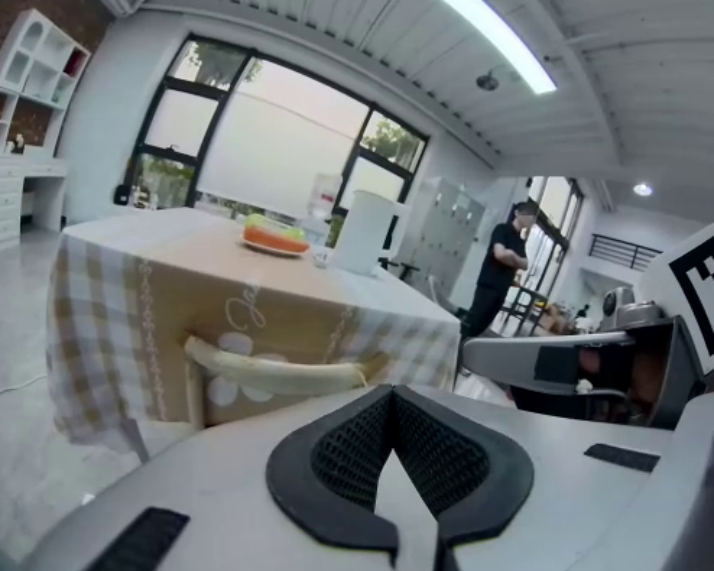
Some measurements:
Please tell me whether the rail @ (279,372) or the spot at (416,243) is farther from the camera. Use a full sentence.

Between the rail @ (279,372) and the spot at (416,243), the more distant from the lens is the spot at (416,243).

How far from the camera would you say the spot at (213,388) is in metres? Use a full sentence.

The spot at (213,388) has a depth from the camera of 0.35 m.

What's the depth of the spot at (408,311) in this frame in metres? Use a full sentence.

From the viewpoint of this photo, the spot at (408,311) is 0.45 m away.

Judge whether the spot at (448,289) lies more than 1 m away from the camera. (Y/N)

Y

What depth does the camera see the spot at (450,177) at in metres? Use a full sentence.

The distance between the lens and the spot at (450,177) is 2.74 m.

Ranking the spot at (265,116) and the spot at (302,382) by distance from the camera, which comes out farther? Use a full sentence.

Comparing the spot at (265,116) with the spot at (302,382), the object at greater depth is the spot at (265,116).

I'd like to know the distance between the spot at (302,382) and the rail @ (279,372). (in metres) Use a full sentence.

The vector from the spot at (302,382) to the rail @ (279,372) has a length of 0.04 m.

